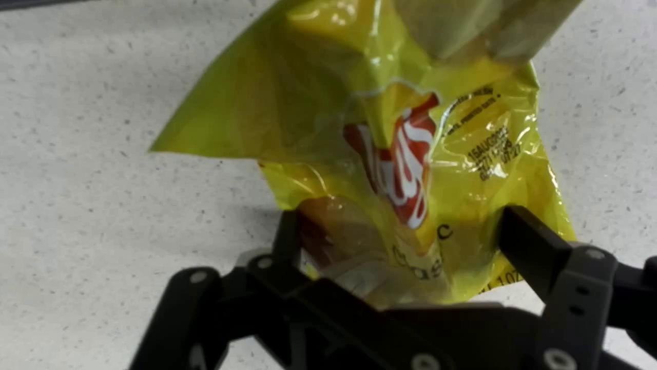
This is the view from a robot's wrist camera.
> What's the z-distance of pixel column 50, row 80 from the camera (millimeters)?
Its depth is about 153 millimeters.
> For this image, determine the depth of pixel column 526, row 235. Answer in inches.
It's about 5.6 inches away.
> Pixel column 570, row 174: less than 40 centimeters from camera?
yes
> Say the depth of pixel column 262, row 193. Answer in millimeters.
Depth: 172 millimeters.
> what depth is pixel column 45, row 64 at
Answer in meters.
That's 0.150 meters.
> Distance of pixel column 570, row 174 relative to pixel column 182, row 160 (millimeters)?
Roughly 168 millimeters.
